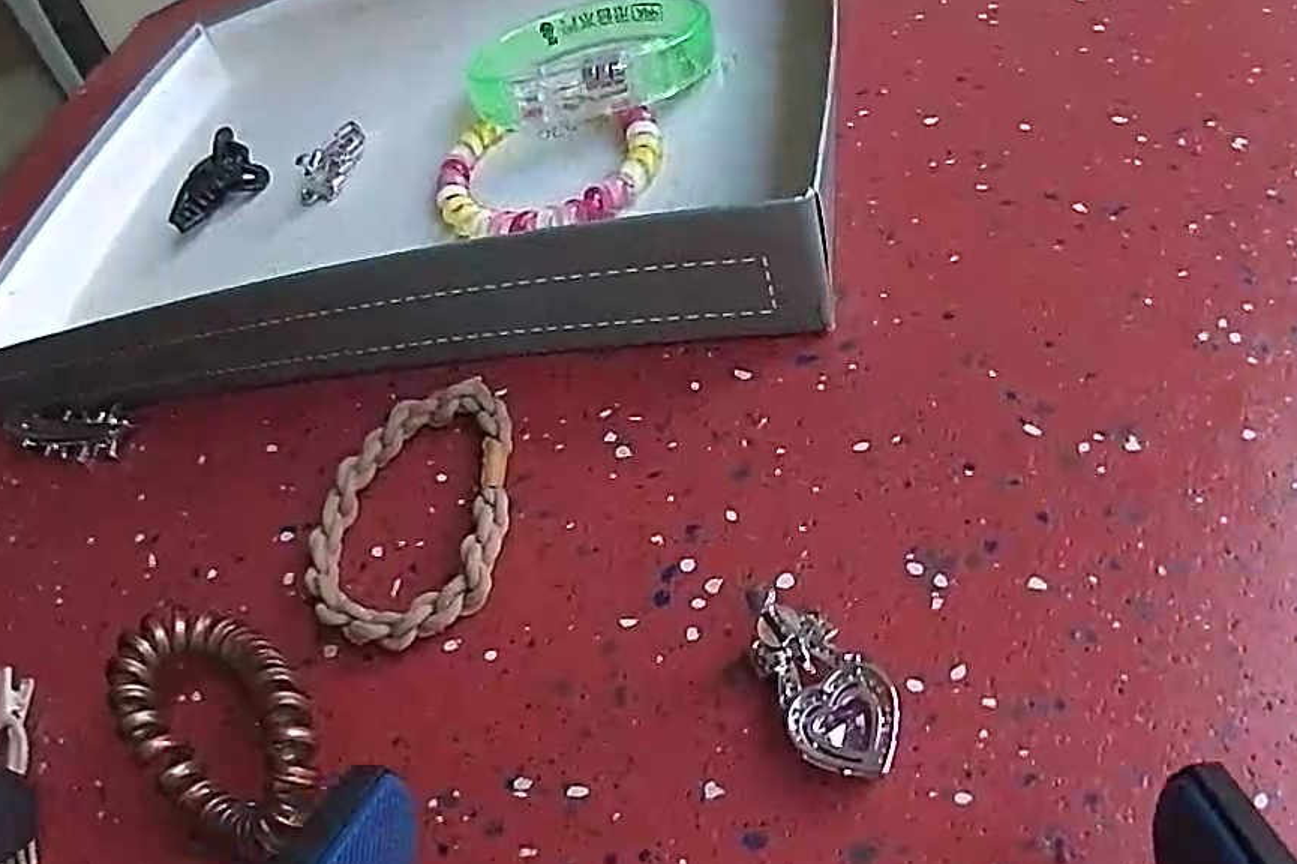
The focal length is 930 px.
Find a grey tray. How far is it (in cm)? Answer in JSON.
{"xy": [186, 335], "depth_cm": 19.5}
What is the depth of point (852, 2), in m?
0.273
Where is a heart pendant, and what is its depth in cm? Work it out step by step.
Location: (844, 722)
Edges: (815, 681), (887, 769)
Apparent span = √((887 − 815)² + (769 − 681)²) = 114 px
Real span ≈ 1.8 cm
Depth = focal length × real span / apparent span = 930 × 1.8 / 114 = 14.7 cm
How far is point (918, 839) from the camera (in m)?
0.136
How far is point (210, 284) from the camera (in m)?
0.242
